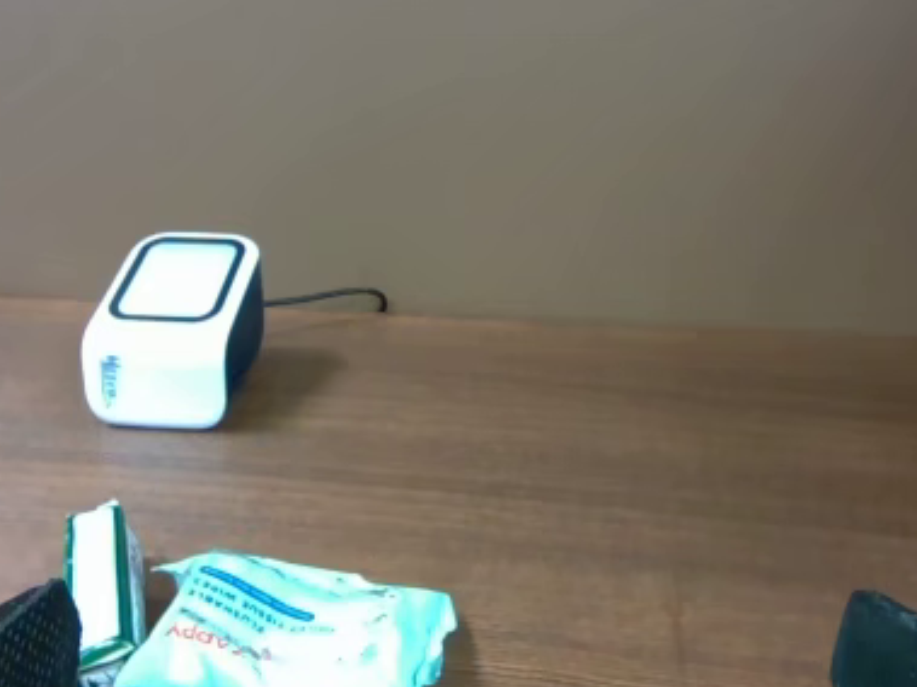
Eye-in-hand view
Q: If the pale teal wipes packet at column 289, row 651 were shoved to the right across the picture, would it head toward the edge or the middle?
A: the middle
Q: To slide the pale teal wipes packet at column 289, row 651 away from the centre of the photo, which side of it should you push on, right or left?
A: right
